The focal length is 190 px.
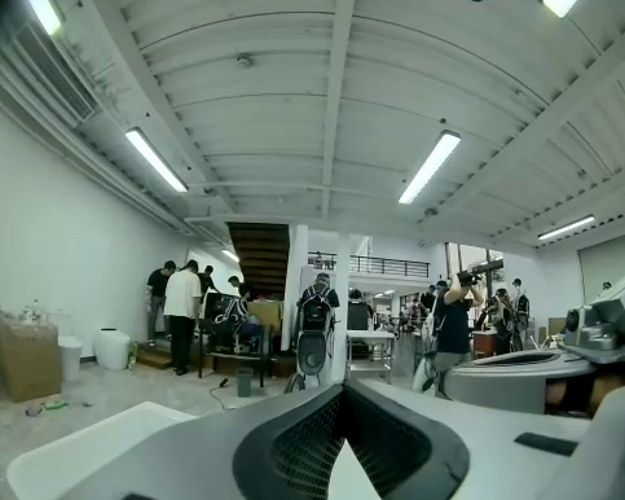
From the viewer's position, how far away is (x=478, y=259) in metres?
5.099

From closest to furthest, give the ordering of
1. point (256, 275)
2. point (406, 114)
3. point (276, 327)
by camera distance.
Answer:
point (406, 114) → point (276, 327) → point (256, 275)

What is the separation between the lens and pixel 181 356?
2.516 metres

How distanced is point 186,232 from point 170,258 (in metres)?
0.669

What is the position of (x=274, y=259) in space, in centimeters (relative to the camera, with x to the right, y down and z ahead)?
(-88.7, 21.9, 465.8)

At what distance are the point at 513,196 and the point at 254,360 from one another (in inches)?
189.90

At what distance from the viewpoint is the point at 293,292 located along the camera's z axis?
3746 millimetres

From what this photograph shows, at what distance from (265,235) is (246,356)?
8.049ft

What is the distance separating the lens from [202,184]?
2.700 m

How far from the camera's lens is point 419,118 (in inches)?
62.40

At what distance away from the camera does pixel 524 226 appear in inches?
100.54

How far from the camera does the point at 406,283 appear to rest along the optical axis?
16.352 feet

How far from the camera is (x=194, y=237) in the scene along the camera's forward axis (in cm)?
478.1

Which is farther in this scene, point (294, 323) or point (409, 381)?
point (294, 323)

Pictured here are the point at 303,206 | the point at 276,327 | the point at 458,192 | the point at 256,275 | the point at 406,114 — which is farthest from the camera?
the point at 256,275

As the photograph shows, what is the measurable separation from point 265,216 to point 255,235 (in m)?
0.780

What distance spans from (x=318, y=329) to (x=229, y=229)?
3060mm

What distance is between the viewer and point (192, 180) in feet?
9.640

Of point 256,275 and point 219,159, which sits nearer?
point 219,159

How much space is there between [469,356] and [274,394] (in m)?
2.276

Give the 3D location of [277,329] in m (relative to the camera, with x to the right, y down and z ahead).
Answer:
(-0.605, 1.290, 3.060)

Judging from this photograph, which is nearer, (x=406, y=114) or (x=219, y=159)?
(x=406, y=114)

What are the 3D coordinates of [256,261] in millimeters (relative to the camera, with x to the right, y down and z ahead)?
(-1337, 246, 4714)
